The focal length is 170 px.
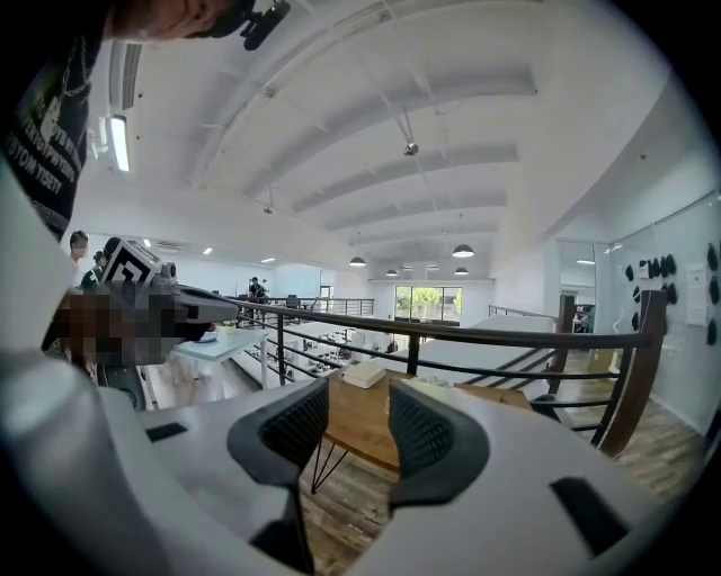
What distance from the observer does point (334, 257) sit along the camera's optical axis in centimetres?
575.7

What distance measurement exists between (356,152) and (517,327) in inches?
146.42

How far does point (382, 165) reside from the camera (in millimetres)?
2912

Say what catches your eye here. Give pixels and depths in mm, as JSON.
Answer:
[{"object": "table", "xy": [357, 433], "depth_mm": 455}]

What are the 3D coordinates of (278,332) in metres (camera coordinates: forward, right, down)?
(1.669, -0.870, 0.400)

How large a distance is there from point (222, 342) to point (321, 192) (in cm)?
406.0

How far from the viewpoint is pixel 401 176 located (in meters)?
2.94

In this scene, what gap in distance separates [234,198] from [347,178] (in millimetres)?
2723

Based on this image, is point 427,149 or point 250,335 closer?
point 250,335

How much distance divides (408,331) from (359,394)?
45.9cm

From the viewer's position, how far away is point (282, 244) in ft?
15.12

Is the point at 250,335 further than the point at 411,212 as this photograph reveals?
No

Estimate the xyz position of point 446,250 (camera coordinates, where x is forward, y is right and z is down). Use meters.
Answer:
(5.643, 3.047, -1.586)

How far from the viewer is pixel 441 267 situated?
605.6cm

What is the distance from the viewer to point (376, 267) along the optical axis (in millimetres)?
6658

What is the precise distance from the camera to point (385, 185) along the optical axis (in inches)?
135.93

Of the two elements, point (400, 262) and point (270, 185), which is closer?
point (270, 185)

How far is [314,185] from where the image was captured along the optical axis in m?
3.52
